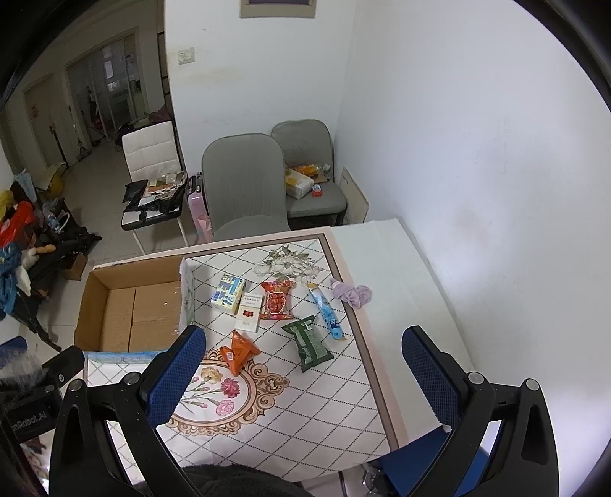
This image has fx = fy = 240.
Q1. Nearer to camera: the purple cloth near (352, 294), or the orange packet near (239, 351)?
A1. orange packet

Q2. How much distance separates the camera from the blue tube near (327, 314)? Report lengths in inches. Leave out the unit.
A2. 22.6

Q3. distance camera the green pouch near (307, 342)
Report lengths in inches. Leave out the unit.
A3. 19.6

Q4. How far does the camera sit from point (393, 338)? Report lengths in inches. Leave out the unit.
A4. 21.9

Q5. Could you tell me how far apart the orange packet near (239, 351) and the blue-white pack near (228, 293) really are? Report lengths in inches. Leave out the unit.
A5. 6.0

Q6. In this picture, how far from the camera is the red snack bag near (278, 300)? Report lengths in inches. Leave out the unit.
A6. 22.8

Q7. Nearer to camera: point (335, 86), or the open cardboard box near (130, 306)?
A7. open cardboard box near (130, 306)

